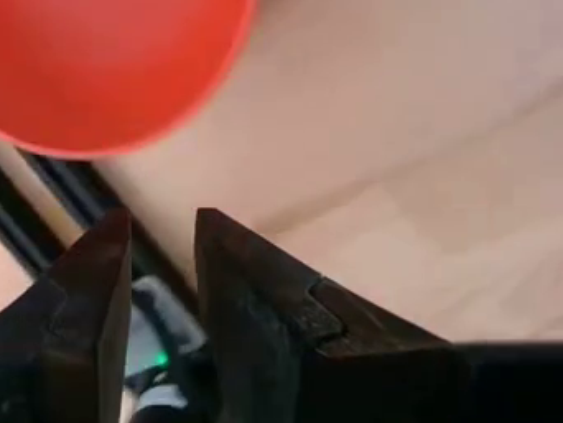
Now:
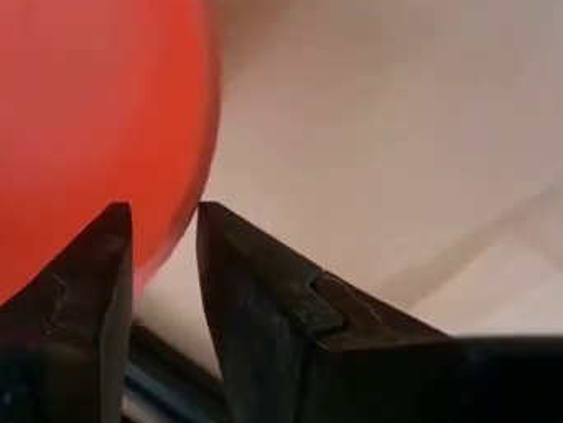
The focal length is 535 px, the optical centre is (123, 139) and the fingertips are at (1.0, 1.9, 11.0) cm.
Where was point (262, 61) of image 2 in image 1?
[270, 29]
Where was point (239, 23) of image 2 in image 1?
out of view
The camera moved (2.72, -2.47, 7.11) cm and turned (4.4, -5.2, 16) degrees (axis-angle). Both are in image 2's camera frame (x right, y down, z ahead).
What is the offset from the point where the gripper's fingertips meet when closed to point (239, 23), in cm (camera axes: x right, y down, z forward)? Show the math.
Match in image 1: out of view, so can't triangulate
Estimated depth ≈ 15.6 cm
Right of the camera = (x - centre x) * depth / focal length = (239 - 123) * 15.6 / 535 = 3.4 cm
Down from the camera = (y - centre y) * depth / focal length = (23 - 139) * 15.6 / 535 = -3.4 cm
Offset = (right, down, depth) - fingertips = (3.4, -3.4, 15.6) - (1.0, 1.9, 11.0) = (2.4, -5.3, 4.6) cm
Between the fingers? no
